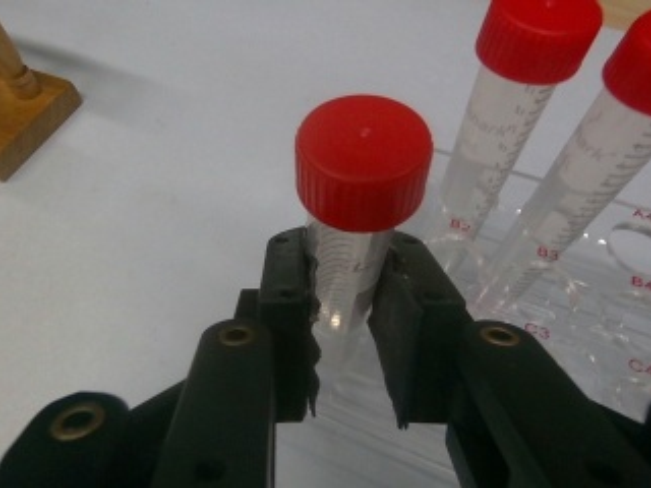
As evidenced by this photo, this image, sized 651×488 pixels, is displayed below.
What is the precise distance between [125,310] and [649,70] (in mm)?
188

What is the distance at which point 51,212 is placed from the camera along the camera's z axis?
212mm

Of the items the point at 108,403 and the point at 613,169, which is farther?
the point at 613,169

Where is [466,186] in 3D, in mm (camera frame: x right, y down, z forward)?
(39, -16, 124)

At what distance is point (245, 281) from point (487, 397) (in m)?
0.146

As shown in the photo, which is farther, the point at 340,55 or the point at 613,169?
the point at 340,55

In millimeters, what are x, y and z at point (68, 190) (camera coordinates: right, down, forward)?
(-133, -28, 220)

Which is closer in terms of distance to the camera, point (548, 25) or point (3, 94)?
point (548, 25)

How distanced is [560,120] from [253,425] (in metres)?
0.263

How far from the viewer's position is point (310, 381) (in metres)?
0.081

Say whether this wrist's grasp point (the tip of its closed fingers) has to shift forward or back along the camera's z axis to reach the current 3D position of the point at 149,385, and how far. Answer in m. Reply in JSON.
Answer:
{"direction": "forward", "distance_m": 0.057}

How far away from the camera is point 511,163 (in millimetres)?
114

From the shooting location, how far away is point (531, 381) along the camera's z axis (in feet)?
0.205

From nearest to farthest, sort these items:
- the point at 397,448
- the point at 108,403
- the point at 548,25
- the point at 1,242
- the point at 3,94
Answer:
1. the point at 108,403
2. the point at 548,25
3. the point at 397,448
4. the point at 1,242
5. the point at 3,94

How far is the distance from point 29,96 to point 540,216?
25.6 centimetres

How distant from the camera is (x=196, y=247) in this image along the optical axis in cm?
20.4

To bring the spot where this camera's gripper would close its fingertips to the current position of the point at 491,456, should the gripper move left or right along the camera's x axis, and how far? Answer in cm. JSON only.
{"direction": "right", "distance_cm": 2.2}

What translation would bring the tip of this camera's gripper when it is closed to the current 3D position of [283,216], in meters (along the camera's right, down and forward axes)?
(-0.022, -0.020, 0.102)

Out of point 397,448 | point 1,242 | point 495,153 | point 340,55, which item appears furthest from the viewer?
point 340,55

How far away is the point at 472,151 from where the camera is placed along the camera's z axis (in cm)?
11.4

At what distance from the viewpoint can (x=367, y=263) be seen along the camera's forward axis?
0.080m

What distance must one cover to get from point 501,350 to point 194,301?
14.7 centimetres

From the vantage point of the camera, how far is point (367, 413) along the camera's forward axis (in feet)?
0.544

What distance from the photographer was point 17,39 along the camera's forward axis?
286 millimetres

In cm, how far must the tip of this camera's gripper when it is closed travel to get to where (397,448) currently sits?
8.7

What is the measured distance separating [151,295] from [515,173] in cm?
18.4

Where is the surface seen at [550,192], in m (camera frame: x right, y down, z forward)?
(0.057, -0.013, 0.115)
